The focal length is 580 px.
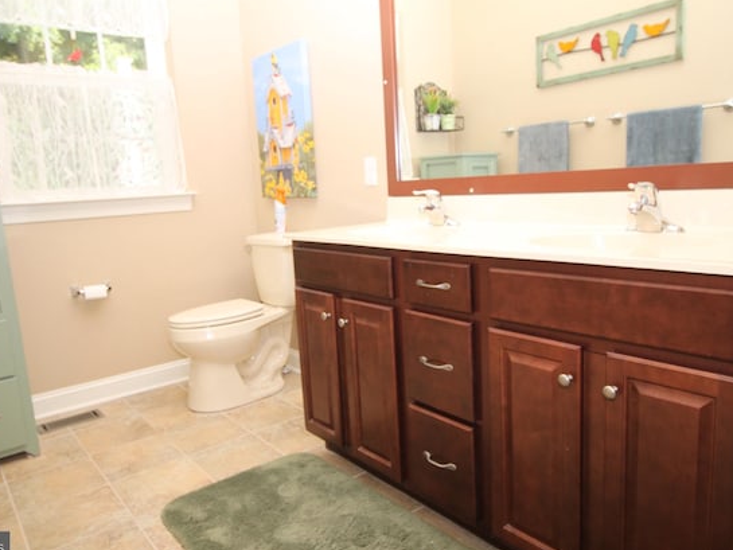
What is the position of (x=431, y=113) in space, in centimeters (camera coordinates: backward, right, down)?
(-223, 24, -61)

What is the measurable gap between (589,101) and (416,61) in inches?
28.9

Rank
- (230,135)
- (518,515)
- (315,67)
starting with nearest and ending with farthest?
(518,515), (315,67), (230,135)

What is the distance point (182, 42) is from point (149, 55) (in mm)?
187

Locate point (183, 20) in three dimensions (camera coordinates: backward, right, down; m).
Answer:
(-3.00, -0.95, -1.32)

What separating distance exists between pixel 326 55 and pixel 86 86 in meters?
1.17

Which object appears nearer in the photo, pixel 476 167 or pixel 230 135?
pixel 476 167

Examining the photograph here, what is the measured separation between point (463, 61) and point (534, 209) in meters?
0.62

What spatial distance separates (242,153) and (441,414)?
84.5 inches

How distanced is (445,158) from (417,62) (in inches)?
15.3

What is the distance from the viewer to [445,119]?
219 cm

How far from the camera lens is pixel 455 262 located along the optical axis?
1.54 meters

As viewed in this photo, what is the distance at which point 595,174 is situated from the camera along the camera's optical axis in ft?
5.66

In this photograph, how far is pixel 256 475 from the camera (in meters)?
2.12

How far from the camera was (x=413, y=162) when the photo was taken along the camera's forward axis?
2.31m

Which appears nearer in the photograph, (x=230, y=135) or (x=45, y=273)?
(x=45, y=273)

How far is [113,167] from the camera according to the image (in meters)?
2.88

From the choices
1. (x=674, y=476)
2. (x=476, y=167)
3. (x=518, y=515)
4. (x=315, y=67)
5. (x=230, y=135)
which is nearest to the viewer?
(x=674, y=476)

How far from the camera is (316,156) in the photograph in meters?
2.80

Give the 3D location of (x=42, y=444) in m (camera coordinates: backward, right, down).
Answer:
(-2.47, -1.40, 0.73)

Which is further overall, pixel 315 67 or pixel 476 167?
pixel 315 67

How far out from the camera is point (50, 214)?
2.70m

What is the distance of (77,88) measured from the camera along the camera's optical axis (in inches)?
107
